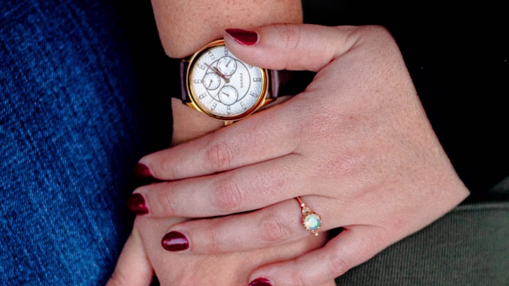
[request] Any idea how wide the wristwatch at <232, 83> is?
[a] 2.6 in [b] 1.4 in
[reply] b
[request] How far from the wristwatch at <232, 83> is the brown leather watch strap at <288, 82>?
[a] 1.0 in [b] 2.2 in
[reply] a
